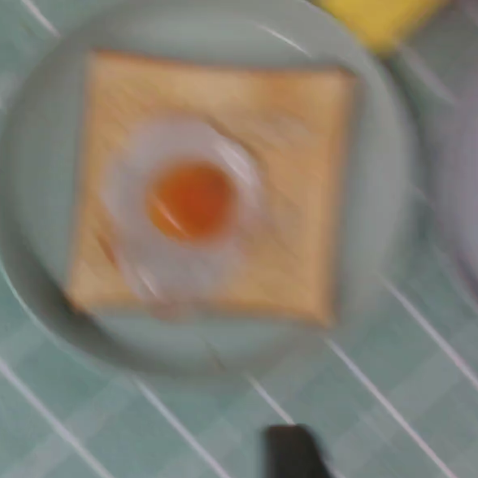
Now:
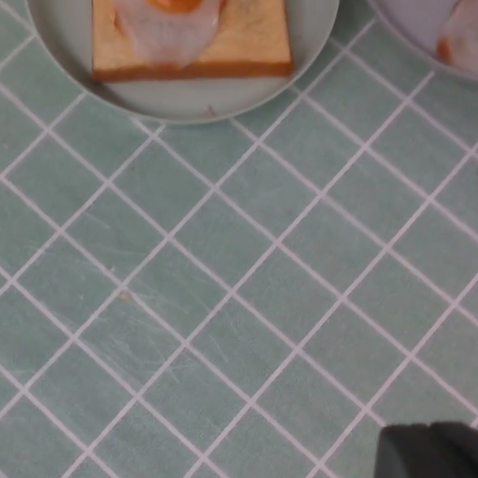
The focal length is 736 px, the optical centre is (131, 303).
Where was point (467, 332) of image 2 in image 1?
out of view
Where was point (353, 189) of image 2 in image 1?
[379, 477]
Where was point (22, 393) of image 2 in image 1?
out of view
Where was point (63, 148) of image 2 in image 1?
[17, 390]
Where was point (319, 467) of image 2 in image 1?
out of view
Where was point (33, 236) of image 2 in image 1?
out of view
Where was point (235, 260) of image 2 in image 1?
out of view
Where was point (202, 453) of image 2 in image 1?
out of view
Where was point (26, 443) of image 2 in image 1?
out of view
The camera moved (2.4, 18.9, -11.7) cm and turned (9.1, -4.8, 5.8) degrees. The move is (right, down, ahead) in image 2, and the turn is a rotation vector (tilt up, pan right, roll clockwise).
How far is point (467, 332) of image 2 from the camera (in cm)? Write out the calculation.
Match in image 1: out of view, so can't triangulate
Depth by eye ~ 41.9 cm
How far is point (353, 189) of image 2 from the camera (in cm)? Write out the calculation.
Match in image 1: (379, 477)
Lens distortion: small
Without the rotation = (379, 477) rotated by (-9.1, 4.8, -5.8) degrees = (489, 583)
Parallax in y = 583 - 189 = 394 px
Pixels from centre = 583 - 303 = 280 px
Depth = (focal length * move down - pixels from centre * move ahead) / parallax = (736 * 18.9 - 280 * (-11.7)) / 394 = (13910.4 - (-3276)) / 394 = 17186.4 / 394 = 43.6 cm
